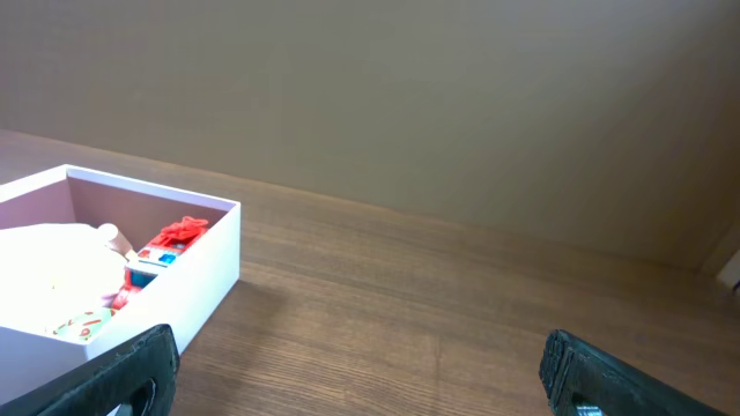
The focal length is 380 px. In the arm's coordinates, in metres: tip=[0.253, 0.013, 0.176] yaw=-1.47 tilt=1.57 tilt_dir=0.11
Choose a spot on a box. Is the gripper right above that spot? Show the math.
Box: pixel (71, 194)
Spot straight below the gripper: below the picture
Error right in the picture ≈ -0.292 m
Error up in the picture ≈ 0.280 m
Picture right, in the arm's axes = (cos(yaw), sin(yaw)) = (cos(-1.47), sin(-1.47)) = (0.101, -0.995)
Picture up, in the arm's axes = (-sin(yaw), cos(yaw)) = (0.995, 0.101)
Move = error right · picture right + error up · picture up = -0.292 · (0.101, -0.995) + 0.280 · (0.995, 0.101) = (0.249, 0.319) m
Goal = tip + move = (0.253, 0.013) + (0.249, 0.319) = (0.502, 0.332) m
Distance to move = √(0.249² + 0.319²) = 0.405 m
Lined up (within 0.02 m)? 0.405 ≥ 0.02, so no
